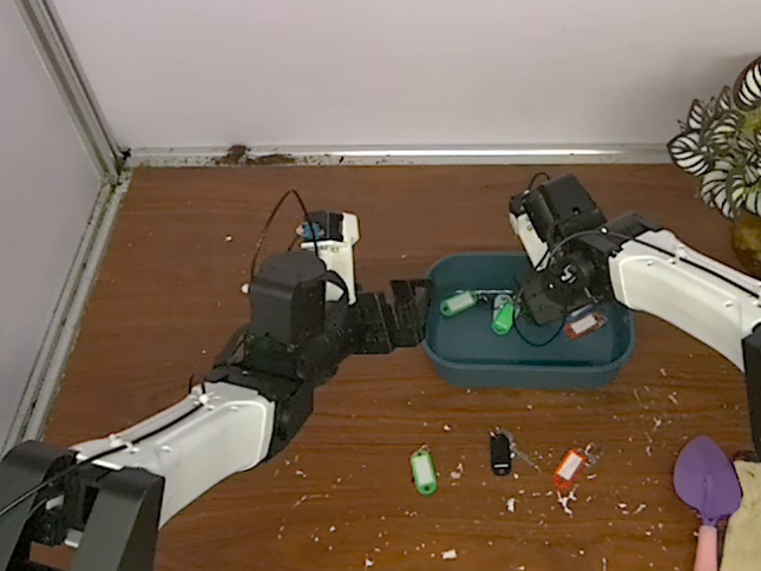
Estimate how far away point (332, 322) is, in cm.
80.4
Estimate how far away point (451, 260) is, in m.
1.034
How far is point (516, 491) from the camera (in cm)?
92.2
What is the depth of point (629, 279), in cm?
74.6
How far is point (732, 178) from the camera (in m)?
0.915
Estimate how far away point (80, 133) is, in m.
1.204
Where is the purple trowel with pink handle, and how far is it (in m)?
(709, 477), 0.906 m
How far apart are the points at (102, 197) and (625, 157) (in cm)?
78.5
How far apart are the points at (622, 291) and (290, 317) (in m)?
0.289
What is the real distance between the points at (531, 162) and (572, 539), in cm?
54.1
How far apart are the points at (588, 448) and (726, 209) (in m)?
0.303
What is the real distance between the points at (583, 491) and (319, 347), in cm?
34.3
